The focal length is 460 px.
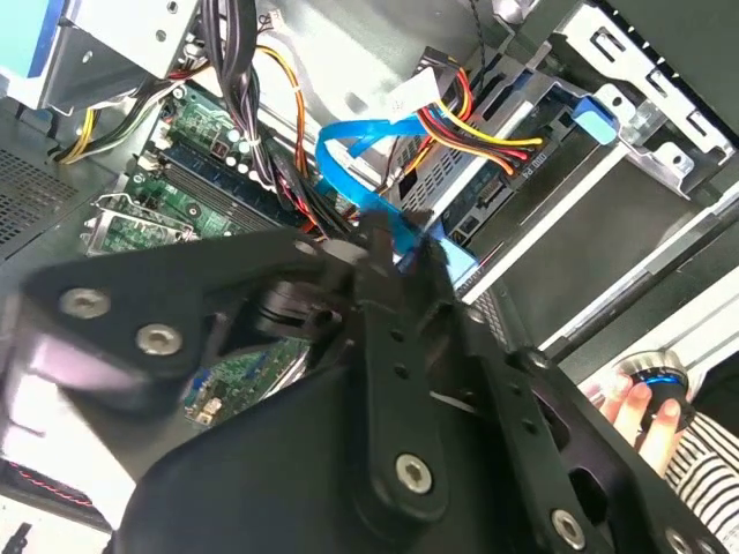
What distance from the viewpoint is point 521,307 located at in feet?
0.925

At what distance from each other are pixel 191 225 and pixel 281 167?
0.120 m

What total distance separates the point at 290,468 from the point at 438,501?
0.067ft

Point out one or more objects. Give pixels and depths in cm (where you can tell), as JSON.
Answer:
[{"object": "black plug", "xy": [530, 159], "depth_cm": 17.3}, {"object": "flat blue disk wire", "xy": [328, 169]}]

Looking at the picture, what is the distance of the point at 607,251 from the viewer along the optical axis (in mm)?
234

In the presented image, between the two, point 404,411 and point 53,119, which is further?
point 53,119

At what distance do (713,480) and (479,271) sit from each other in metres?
0.485

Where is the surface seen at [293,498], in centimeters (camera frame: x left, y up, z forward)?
(1.0, -2.9, 6.0)

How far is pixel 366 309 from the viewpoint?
9.6cm

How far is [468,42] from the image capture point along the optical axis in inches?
11.73

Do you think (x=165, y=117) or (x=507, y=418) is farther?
(x=165, y=117)

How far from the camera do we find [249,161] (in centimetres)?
32.2

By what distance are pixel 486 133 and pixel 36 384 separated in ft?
0.591

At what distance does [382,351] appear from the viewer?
0.084 meters

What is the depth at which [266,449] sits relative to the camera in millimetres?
64

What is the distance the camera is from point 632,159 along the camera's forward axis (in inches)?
8.75

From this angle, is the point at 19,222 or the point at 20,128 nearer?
the point at 19,222

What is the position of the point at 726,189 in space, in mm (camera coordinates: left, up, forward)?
(-135, 32, 170)
